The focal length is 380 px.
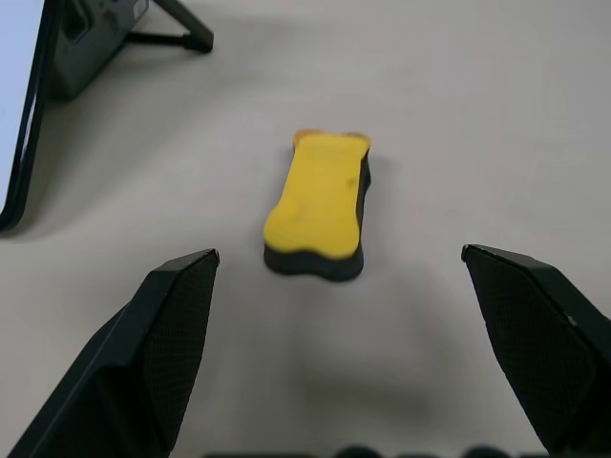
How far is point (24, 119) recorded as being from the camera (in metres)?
0.155

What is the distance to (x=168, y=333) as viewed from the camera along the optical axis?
6.9cm

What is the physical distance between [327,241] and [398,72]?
0.472 feet

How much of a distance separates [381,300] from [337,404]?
4.0 centimetres

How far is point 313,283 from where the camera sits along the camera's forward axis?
14.4 cm

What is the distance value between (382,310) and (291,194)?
0.055 metres

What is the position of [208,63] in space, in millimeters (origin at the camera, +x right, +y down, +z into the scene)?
(-57, -102, 230)

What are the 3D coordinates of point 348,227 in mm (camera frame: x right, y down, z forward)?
(17, 0, 134)

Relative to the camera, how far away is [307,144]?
161mm

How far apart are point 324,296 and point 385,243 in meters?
0.034

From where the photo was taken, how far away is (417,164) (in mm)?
179

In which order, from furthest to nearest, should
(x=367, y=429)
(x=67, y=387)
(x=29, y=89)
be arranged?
(x=29, y=89) → (x=367, y=429) → (x=67, y=387)

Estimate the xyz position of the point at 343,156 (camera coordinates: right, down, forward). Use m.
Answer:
(0.018, -0.030, 0.156)

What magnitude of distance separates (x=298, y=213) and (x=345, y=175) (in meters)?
0.027

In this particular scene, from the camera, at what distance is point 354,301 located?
0.139 m

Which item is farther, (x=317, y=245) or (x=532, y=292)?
(x=317, y=245)

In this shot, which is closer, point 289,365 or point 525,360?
point 525,360

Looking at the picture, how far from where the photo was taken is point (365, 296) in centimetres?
14.0

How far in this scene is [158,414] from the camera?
0.064m

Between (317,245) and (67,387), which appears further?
(317,245)

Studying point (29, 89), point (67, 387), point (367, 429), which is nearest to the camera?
point (67, 387)

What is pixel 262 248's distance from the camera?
0.154 metres

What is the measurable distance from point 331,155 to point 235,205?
0.156 ft
